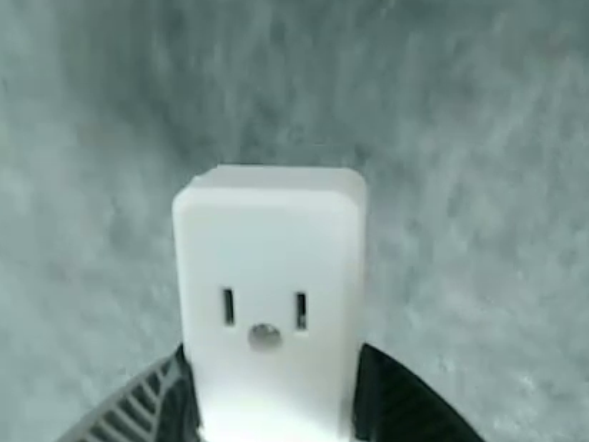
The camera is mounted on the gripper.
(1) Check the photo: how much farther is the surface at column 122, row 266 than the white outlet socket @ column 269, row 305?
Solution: approximately 0.074 m
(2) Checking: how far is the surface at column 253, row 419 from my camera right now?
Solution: approximately 0.113 m
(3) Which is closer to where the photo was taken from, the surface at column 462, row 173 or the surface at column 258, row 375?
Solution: the surface at column 258, row 375
